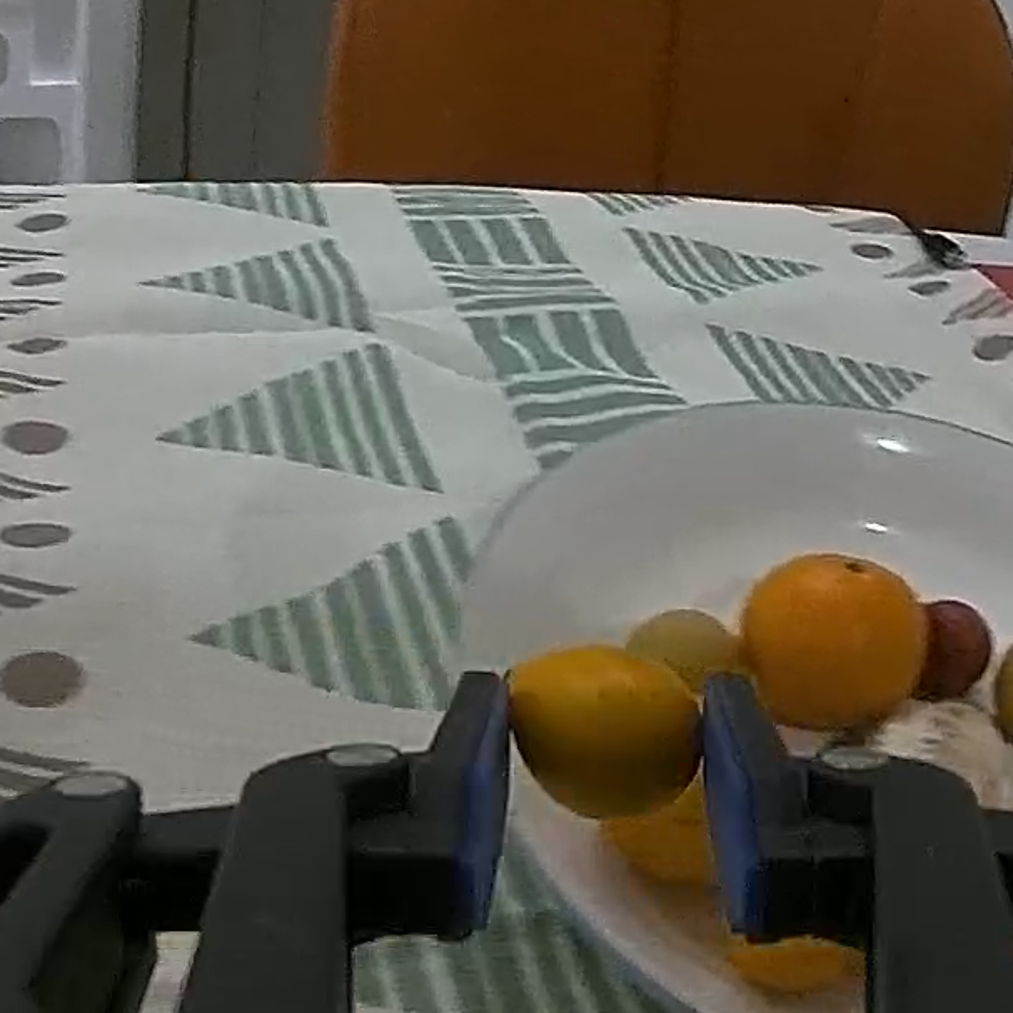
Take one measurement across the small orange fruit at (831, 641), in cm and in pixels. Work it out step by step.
True size ~ 4.2 cm
Edge pixels: (743, 641), (928, 641)
Apparent size = 928 - 743 = 185 px
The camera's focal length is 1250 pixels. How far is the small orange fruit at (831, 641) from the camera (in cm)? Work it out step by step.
Depth = focal length * true size / apparent size = 1250 * 4.2 / 185 = 28.4 cm
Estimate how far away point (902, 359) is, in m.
0.440
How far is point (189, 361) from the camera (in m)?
0.359
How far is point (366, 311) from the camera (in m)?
0.396
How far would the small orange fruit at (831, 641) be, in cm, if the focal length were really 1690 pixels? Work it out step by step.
Depth = focal length * true size / apparent size = 1690 * 4.2 / 185 = 38.4 cm
